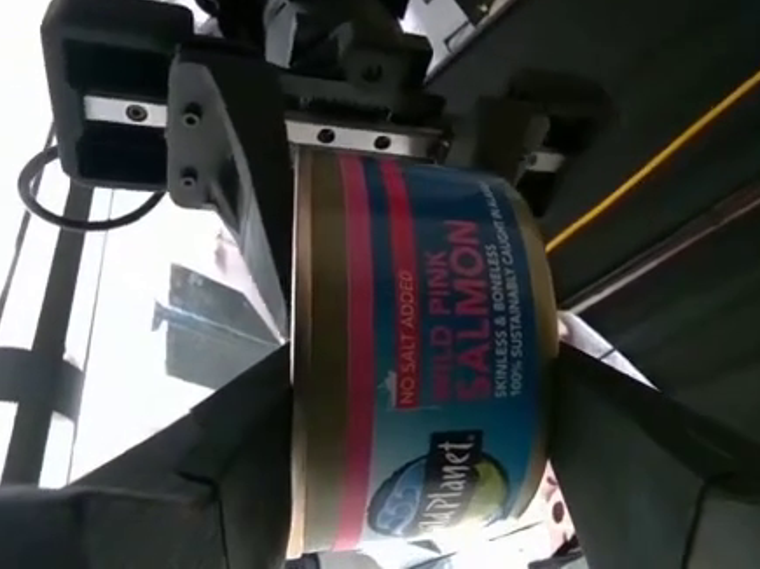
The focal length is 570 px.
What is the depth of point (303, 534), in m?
0.091
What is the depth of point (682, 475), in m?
0.062
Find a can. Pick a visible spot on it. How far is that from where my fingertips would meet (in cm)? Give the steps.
Where the fingertips would meet: pixel (434, 360), depth ≈ 11.0 cm
Can: pixel (421, 301), depth ≈ 9.0 cm
Forward = object depth − fingertip depth = 9.0 − 11.0 = -2.0 cm
Right of the fingertips ≈ -0.4 cm
Down from the fingertips ≈ -1.3 cm
Straight-line distance = √(forward² + right² + down²) = √((-2.0)² + (-0.4)² + (-1.3)²) = 2.4 cm
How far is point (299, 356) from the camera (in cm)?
8.5
